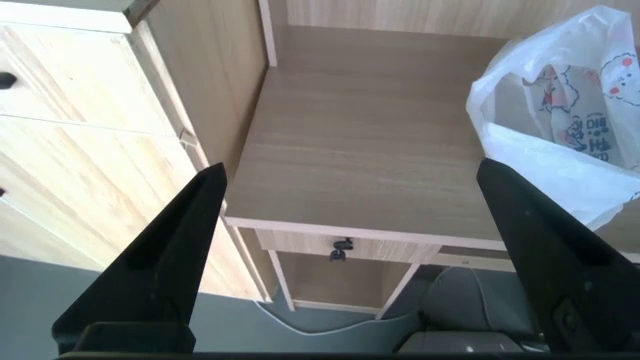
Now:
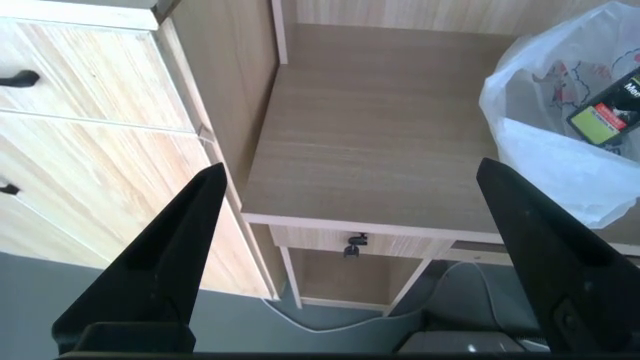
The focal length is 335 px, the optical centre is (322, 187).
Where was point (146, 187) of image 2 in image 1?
[131, 190]
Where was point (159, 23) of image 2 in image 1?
[133, 26]
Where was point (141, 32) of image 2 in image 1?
[115, 35]
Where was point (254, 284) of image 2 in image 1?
[245, 287]
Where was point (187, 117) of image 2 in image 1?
[167, 121]
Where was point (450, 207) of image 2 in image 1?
[436, 212]
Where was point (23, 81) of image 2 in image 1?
[0, 83]
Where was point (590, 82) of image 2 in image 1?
[579, 86]
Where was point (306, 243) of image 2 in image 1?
[293, 247]
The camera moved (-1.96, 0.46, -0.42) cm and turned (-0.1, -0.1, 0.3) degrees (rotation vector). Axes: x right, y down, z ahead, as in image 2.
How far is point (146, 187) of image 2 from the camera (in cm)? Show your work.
Same point in image 1: (131, 190)
Lens distortion: small
With the camera's turn undone = (131, 190) rotated by (0.1, 0.1, -0.3) degrees = (132, 190)
Disparity in x = 132 - 146 = -14 px
Pixels from centre = 132 - 322 = -190 px
Depth = (focal length * move right - pixels from centre * move ahead) / disparity = (335 * (-1.96) - (-190) * (-0.42)) / (-14) = (-656.6 - 79.8) / (-14) = -736.4 / (-14) = 52.6 cm
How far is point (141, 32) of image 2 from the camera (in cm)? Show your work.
Same point in image 1: (115, 35)
Lens distortion: small
With the camera's turn undone = (115, 35) rotated by (0.1, 0.1, -0.3) degrees = (115, 36)
Disparity in x = 115 - 141 = -26 px
Pixels from centre = 115 - 322 = -207 px
Depth = (focal length * move right - pixels from centre * move ahead) / disparity = (335 * (-1.96) - (-207) * (-0.42)) / (-26) = (-656.6 - 86.94) / (-26) = -743.54 / (-26) = 28.6 cm
